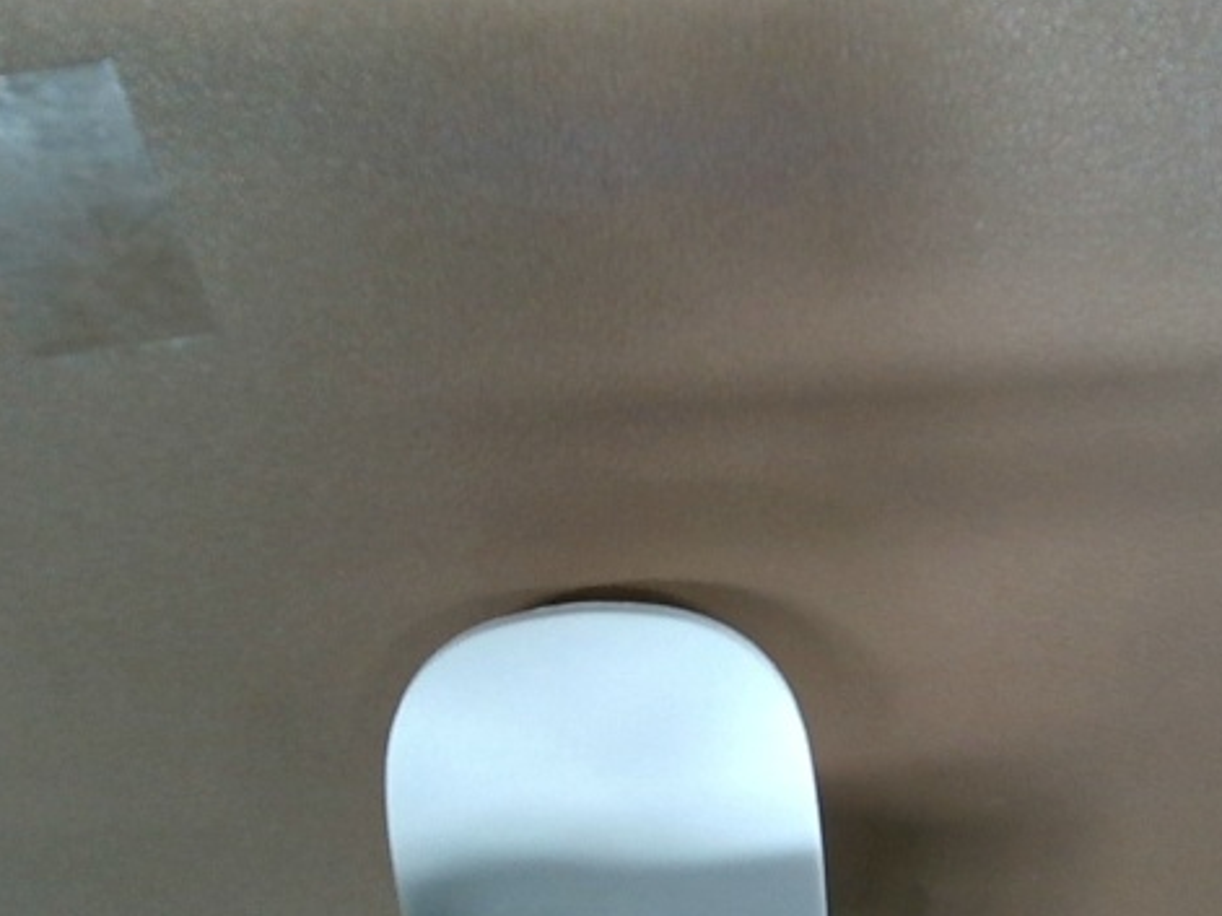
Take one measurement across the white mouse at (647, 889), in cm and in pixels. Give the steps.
Real span ≈ 5.9 cm
Edge pixels: (405, 914), (823, 872)
Span in the image = sqrt((823 - 405)^2 + (914 - 872)^2) = 420 px
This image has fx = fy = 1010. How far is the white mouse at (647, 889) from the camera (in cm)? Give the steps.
Depth = focal length * real span / span in the image = 1010 * 5.9 / 420 = 14.2 cm
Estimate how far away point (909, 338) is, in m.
0.12
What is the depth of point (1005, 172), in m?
0.11
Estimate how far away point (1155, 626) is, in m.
0.14
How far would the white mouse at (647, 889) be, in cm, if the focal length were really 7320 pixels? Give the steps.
Depth = focal length * real span / span in the image = 7320 * 5.9 / 420 = 102.8 cm
